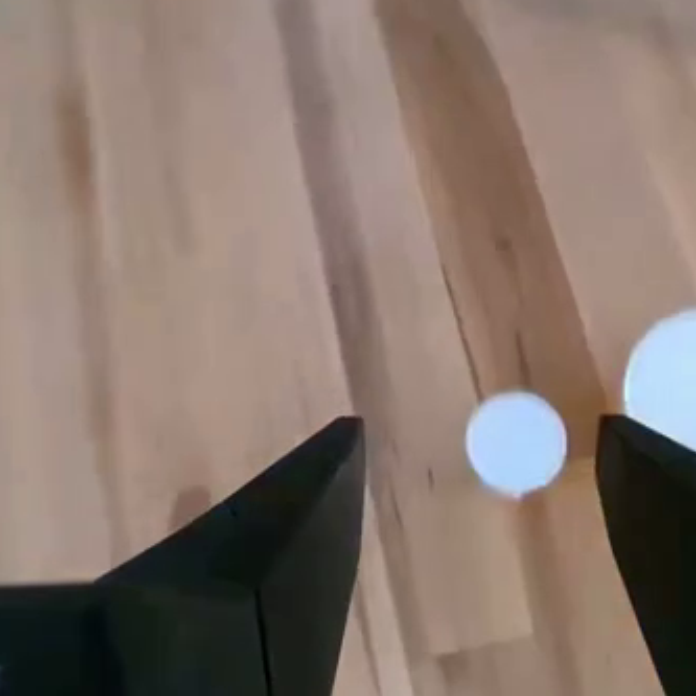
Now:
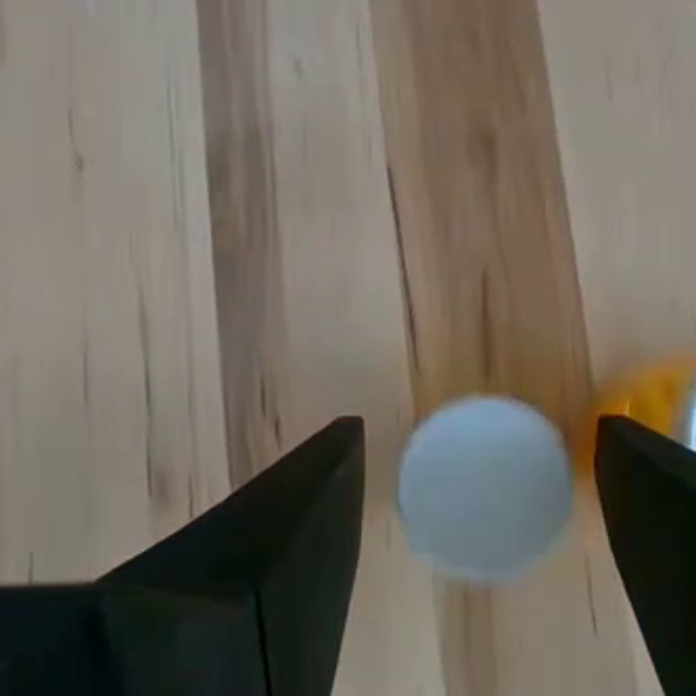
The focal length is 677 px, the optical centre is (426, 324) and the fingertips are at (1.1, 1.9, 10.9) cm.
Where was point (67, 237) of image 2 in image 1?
[248, 344]
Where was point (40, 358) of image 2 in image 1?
[239, 419]
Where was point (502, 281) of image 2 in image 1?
[529, 334]
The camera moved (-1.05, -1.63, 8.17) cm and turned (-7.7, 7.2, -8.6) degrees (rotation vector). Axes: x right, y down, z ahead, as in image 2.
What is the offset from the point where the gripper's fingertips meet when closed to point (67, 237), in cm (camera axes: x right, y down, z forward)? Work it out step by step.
Match in image 1: (248, 344)
Lens distortion: small
Without the rotation = (248, 344) rotated by (7.7, -7.2, 8.6) degrees = (158, 217)
Parallax in x = 158 - 67 = 91 px
Pixels from centre = 158 - 426 = -268 px
Depth = (focal length * move right - pixels from centre * move ahead) / parallax = (677 * (-1.05) - (-268) * 8.17) / 91 = (-710.85 - (-2189.56)) / 91 = 1478.71 / 91 = 16.2 cm
Right of the camera = (x - centre x) * depth / focal length = (67 - 426) * 16.2 / 677 = -8.6 cm
Down from the camera = (y - centre y) * depth / focal length = (237 - 324) * 16.2 / 677 = -2.1 cm
Offset = (right, down, depth) - fingertips = (-8.6, -2.1, 16.2) - (1.1, 1.9, 10.9) = (-9.7, -4.0, 5.3) cm
Is that point where the fingertips would close? no
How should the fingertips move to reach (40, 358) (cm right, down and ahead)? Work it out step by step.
Match in image 1: (239, 419)
Lens distortion: small
Without the rotation = (239, 419) rotated by (7.7, -7.2, 8.6) degrees = (140, 293)
Parallax in x = 140 - 40 = 100 px
Pixels from centre = 140 - 426 = -286 px
Depth = (focal length * move right - pixels from centre * move ahead) / parallax = (677 * (-1.05) - (-286) * 8.17) / 100 = (-710.85 - (-2336.62)) / 100 = 1625.77 / 100 = 16.3 cm
Right of the camera = (x - centre x) * depth / focal length = (40 - 426) * 16.3 / 677 = -9.3 cm
Down from the camera = (y - centre y) * depth / focal length = (358 - 324) * 16.3 / 677 = 0.8 cm
Offset = (right, down, depth) - fingertips = (-9.3, 0.8, 16.3) - (1.1, 1.9, 10.9) = (-10.4, -1.1, 5.4) cm
Is that point where the fingertips would close? no
